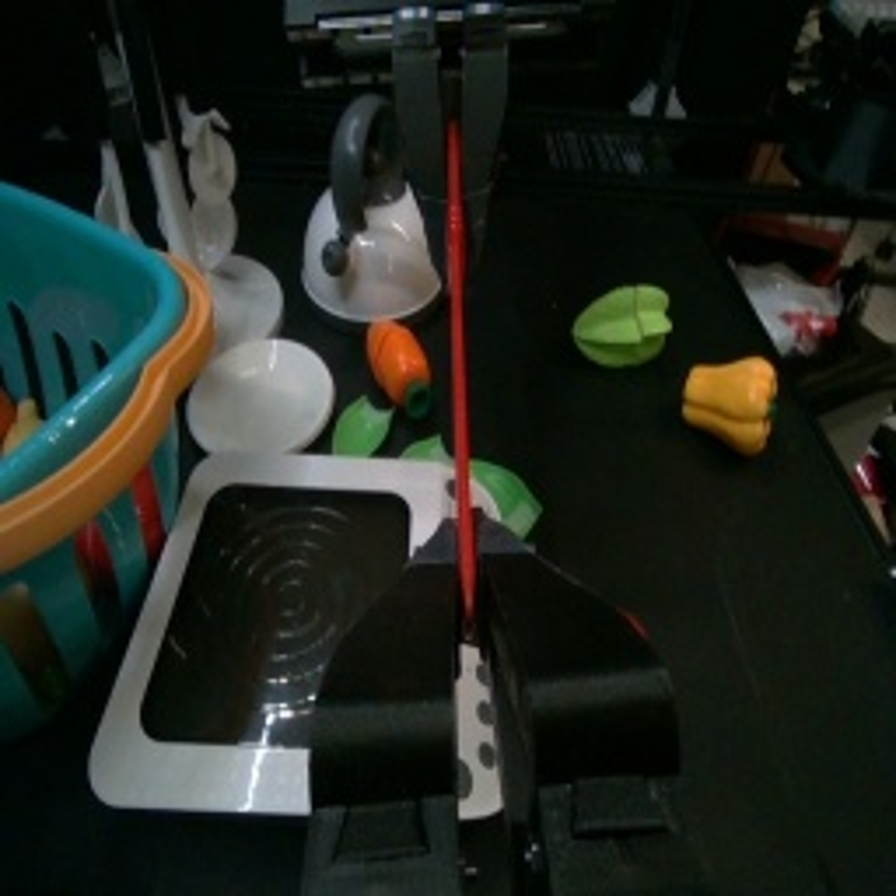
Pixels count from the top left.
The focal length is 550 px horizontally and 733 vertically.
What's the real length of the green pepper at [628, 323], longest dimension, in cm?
I'd say 7.4 cm.
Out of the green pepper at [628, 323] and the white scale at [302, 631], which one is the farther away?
That would be the green pepper.
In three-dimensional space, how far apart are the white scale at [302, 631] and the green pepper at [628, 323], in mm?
302 mm
